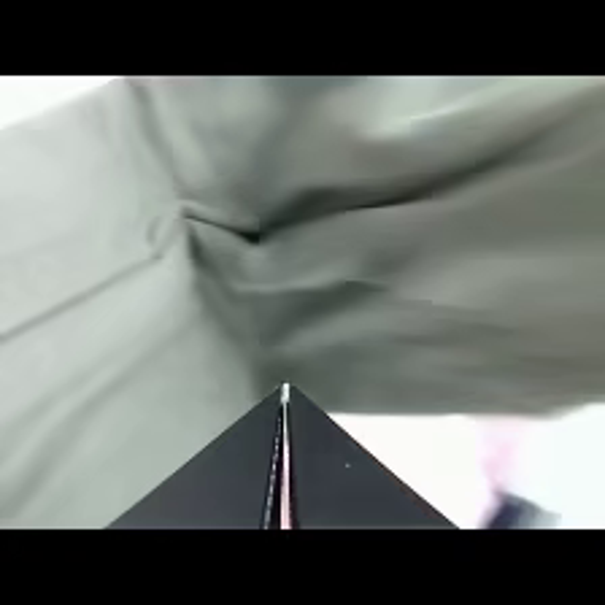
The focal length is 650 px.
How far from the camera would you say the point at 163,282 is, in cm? 33.1 centimetres.
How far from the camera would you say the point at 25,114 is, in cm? 28.7 centimetres.
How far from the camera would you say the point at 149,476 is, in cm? 32.7 centimetres.
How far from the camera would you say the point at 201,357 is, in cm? 34.5 centimetres.
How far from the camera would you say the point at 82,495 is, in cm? 30.6 centimetres.
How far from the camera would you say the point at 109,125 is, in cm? 31.3 centimetres.
